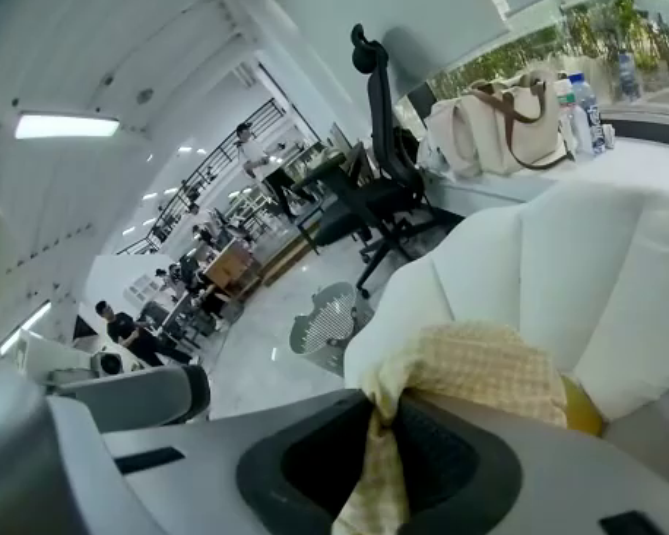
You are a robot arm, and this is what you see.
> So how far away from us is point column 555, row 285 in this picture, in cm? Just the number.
27.7
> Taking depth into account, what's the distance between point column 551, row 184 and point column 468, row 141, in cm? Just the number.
29.4
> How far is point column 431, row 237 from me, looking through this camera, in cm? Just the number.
123.9
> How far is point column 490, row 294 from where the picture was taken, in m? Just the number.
0.407
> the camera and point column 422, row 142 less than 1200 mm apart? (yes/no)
Yes
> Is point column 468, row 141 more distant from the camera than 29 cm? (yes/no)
Yes
